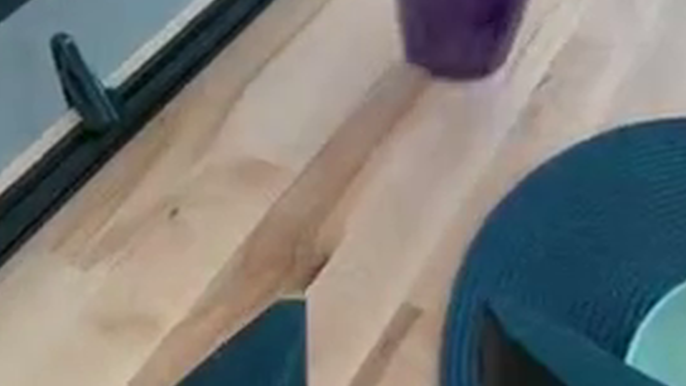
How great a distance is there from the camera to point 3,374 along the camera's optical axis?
389 mm

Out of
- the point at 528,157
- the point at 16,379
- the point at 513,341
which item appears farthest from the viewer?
the point at 528,157

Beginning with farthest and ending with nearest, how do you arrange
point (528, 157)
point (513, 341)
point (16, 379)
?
point (528, 157)
point (16, 379)
point (513, 341)

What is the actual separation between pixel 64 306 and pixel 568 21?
39.2 centimetres

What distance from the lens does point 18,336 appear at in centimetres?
40.2

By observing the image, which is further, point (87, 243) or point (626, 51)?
point (626, 51)

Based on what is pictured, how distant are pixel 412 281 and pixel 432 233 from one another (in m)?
0.035

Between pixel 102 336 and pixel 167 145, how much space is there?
0.132 metres

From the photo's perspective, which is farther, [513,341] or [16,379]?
[16,379]

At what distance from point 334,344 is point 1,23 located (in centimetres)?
178.8

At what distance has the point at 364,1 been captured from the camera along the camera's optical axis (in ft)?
1.921

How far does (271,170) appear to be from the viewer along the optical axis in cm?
48.0

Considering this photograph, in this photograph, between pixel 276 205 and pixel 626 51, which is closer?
pixel 276 205

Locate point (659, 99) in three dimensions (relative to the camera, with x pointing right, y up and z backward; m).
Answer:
(0.208, 0.061, -0.539)

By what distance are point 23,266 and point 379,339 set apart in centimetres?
19.2

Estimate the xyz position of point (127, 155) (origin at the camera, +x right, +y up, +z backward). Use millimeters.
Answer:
(-128, 22, -481)

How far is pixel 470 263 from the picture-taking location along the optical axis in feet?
1.461

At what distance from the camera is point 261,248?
445mm

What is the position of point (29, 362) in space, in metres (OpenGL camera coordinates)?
(-0.154, -0.083, -0.395)

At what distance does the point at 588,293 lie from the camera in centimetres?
43.6

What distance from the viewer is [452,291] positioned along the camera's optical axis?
43.3cm

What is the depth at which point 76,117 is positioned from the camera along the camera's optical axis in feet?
1.582

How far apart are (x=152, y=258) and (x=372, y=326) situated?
0.403 ft
